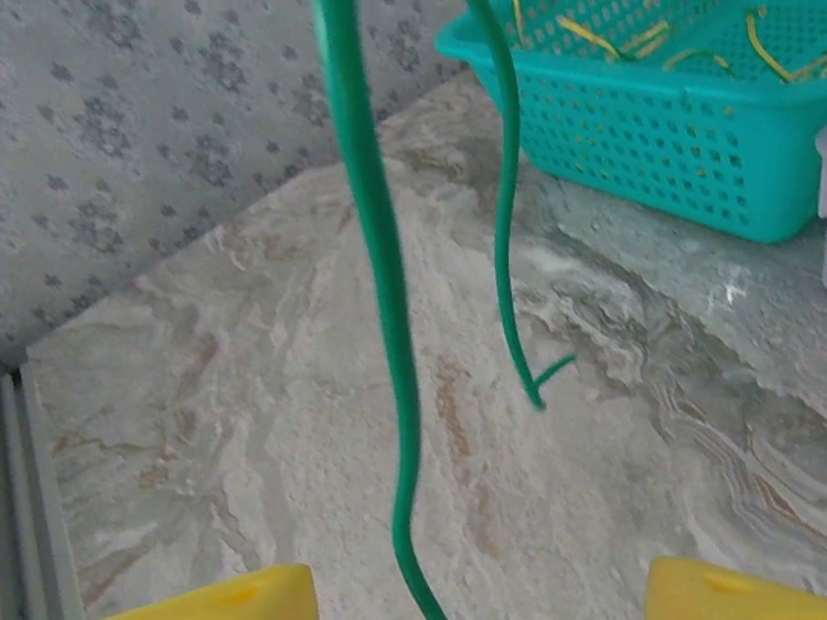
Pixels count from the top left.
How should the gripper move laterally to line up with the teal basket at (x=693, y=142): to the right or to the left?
Right
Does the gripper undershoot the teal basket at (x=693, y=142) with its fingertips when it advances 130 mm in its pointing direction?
Yep
